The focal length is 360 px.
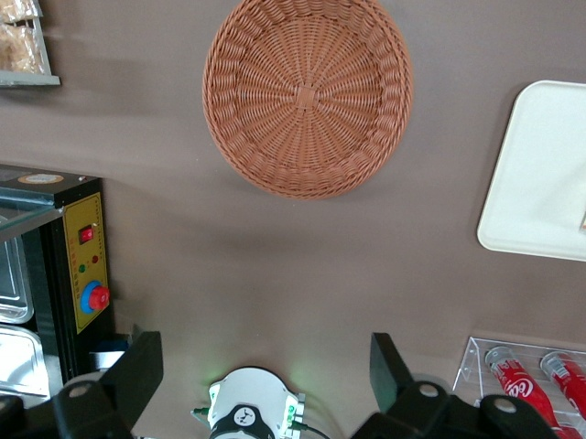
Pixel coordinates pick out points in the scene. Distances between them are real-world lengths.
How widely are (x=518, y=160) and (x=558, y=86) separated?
11.1 cm

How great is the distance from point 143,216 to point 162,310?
198mm

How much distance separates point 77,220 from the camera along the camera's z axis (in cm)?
55.7

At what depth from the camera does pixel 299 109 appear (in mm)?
542

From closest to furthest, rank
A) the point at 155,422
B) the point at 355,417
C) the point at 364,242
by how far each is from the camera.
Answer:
the point at 364,242 < the point at 355,417 < the point at 155,422

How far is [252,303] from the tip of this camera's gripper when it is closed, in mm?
529

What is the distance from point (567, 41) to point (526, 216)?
0.833ft

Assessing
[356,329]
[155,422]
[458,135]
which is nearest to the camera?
[458,135]

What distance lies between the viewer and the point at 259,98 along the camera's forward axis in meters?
0.540

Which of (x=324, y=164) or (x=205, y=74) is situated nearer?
(x=205, y=74)

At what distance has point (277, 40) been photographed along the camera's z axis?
0.509m

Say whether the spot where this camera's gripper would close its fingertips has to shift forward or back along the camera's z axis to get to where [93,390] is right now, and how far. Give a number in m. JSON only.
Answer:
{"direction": "back", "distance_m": 0.057}

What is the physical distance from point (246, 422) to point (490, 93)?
2.153 ft

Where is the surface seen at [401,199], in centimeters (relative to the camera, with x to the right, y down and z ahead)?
(17.4, -4.0, 58.4)

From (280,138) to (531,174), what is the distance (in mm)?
396

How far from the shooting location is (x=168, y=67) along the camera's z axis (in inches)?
21.43

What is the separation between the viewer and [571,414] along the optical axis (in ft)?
2.213

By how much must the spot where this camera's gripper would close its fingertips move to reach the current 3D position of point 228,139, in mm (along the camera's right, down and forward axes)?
(-90, -181, 375)

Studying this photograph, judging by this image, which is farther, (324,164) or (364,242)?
(364,242)

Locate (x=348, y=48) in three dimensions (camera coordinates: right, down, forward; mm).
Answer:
(76, -252, 505)

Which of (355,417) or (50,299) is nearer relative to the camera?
(50,299)

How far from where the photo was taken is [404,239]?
607 mm

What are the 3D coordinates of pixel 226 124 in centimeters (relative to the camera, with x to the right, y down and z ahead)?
(-10.4, -15.1, 53.8)

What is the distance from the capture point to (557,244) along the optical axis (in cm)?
58.7

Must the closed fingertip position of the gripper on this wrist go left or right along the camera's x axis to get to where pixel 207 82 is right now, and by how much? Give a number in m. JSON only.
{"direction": "left", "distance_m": 0.112}

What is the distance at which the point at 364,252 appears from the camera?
0.622 metres
